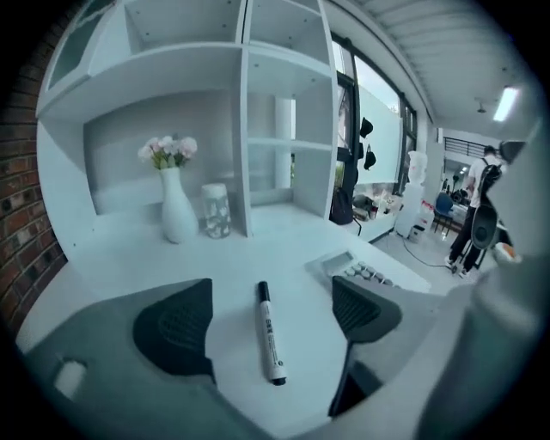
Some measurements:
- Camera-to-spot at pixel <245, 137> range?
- 25.8 centimetres
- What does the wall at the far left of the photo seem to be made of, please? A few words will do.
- Reddish-brown bricks
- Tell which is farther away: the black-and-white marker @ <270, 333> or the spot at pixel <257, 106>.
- the spot at pixel <257, 106>
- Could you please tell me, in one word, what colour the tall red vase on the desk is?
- White
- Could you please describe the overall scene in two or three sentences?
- A gripper with dark pads is held over a pale desk that has shelving built above it, with a pen, a vase of flowers and a patterned cylinder on the desktop. To the right, the room opens out past some windows, and a person in dark clothing stands in the background. A bright light is on overhead.
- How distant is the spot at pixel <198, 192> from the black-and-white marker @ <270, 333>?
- 58.3 centimetres
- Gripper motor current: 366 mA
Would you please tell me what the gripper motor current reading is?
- The gripper motor current is 366 mA.
